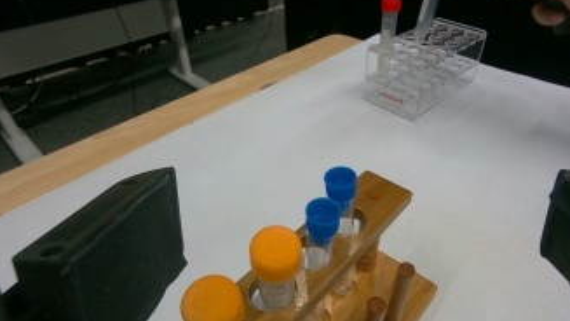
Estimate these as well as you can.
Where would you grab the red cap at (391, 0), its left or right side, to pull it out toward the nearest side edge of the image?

right

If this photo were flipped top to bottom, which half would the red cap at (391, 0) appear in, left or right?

right

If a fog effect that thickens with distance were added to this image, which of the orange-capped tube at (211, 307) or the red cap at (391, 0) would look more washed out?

the red cap

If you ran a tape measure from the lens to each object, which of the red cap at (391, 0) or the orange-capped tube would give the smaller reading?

the orange-capped tube

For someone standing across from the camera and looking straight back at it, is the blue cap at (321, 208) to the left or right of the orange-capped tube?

left

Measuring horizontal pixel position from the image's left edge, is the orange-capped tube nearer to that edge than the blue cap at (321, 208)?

yes

